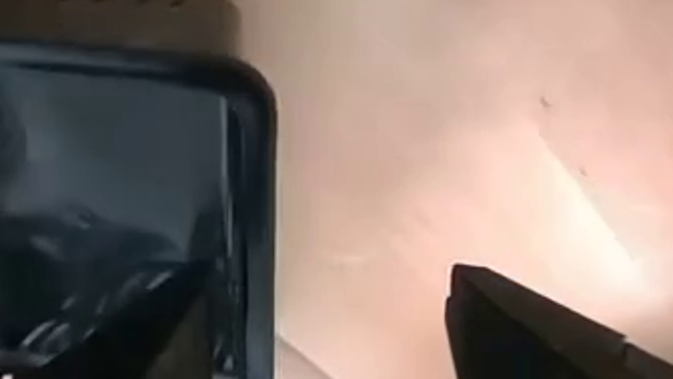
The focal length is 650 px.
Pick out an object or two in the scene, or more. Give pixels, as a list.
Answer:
- side wall (245, 209)

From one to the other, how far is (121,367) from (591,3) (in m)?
0.103

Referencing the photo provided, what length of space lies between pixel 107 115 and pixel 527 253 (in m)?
0.105

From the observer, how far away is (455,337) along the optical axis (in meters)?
0.106

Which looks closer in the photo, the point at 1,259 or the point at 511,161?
the point at 511,161

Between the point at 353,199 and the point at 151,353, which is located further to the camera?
the point at 353,199

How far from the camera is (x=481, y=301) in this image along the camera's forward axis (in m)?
0.095

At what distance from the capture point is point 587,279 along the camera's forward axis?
6.47 inches

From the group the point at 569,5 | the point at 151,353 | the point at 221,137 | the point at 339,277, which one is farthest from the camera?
the point at 339,277

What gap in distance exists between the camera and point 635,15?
123 millimetres

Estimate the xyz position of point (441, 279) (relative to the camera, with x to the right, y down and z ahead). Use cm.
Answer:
(2.6, 2.3, 16.8)

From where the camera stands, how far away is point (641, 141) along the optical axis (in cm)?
14.0

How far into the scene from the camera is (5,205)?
0.159 m

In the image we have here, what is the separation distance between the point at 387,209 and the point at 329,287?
1.21 inches

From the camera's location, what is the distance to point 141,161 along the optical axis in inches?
5.89

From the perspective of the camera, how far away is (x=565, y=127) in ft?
0.454

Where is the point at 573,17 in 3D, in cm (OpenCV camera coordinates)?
(4.4, -3.2, 12.4)

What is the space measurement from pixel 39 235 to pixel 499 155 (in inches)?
4.61
